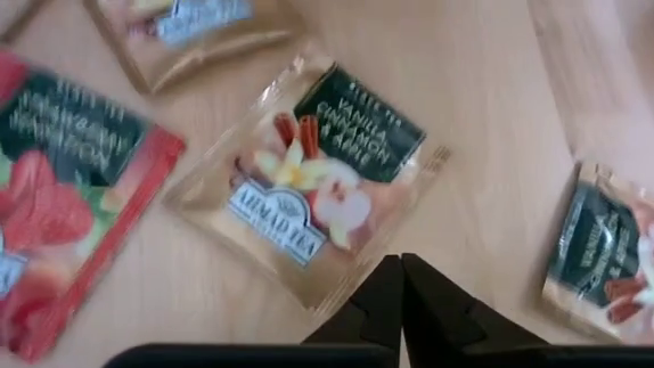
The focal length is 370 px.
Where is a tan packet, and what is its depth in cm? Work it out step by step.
Location: (302, 189)
Edge pixels: (248, 259), (375, 96)
Size in the image = √((375 - 248)² + (259 - 96)²) = 207 px
Actual size ≈ 7.5 cm
Distance = focal length × actual size / size in the image = 370 × 7.5 / 207 = 13.4 cm
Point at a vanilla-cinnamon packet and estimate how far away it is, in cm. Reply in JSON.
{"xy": [636, 284], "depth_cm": 13.7}
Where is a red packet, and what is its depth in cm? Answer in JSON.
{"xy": [89, 157], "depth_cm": 11.9}
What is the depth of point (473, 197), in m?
0.14
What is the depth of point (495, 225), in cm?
13.6
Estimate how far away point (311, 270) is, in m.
0.12
